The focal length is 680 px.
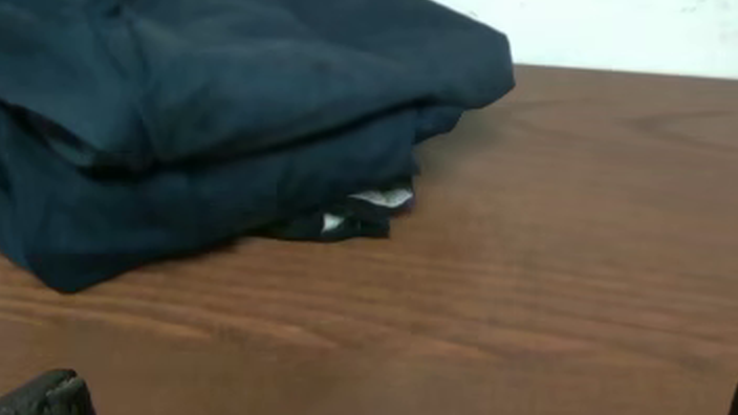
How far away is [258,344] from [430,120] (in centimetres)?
14.9

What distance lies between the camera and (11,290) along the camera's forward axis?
35.9 centimetres

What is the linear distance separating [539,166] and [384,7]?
0.494 feet

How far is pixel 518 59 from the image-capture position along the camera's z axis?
0.60 meters

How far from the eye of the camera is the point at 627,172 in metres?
0.46

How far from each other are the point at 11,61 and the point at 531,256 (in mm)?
286

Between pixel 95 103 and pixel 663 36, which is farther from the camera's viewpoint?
pixel 663 36

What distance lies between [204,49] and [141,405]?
0.17 meters

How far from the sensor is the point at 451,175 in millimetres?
451

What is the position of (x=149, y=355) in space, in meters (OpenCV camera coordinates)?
(-0.099, 0.067, 0.324)

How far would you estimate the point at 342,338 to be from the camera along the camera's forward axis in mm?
332

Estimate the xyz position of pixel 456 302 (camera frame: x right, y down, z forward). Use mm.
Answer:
(45, 49, 352)

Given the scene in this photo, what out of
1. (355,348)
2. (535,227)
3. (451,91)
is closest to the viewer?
(355,348)

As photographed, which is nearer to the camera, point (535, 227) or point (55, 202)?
point (55, 202)

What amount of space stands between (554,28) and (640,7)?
2.89 inches

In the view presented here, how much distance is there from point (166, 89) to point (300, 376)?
5.80 inches

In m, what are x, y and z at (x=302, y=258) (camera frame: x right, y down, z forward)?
(-0.035, 0.028, 0.380)

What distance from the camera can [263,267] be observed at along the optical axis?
37.5 centimetres

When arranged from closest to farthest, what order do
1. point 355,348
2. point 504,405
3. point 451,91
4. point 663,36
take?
point 504,405 → point 355,348 → point 451,91 → point 663,36

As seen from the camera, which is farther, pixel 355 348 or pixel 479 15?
pixel 479 15

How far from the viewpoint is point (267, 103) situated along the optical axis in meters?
0.34

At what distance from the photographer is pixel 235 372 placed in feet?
1.04

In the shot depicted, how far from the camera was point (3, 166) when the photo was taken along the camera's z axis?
327 mm
